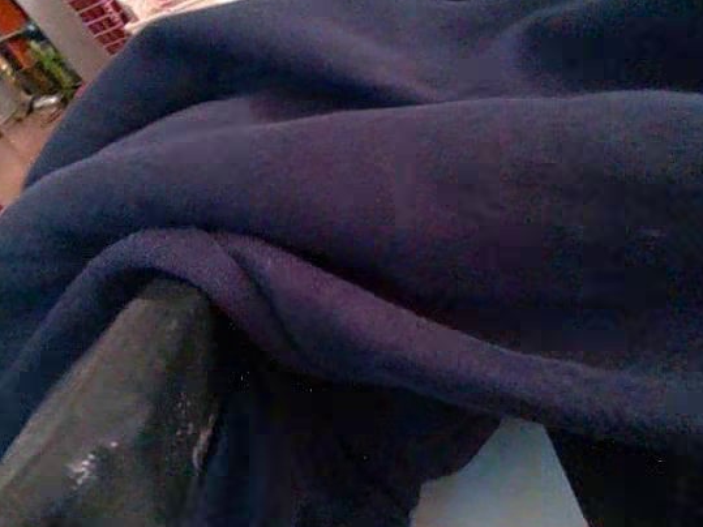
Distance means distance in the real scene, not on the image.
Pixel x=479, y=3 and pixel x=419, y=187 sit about 0.078 m from each other.
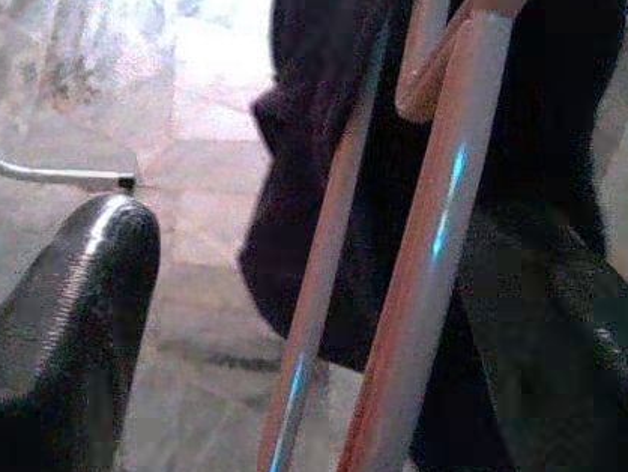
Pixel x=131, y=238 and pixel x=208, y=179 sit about 1.012 m from each other.
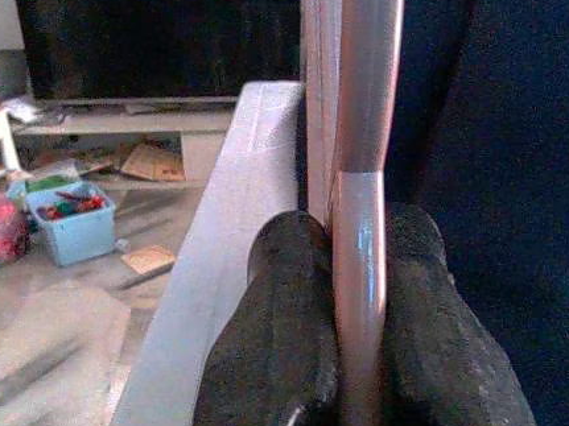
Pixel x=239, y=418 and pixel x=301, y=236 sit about 0.029 m from each other.
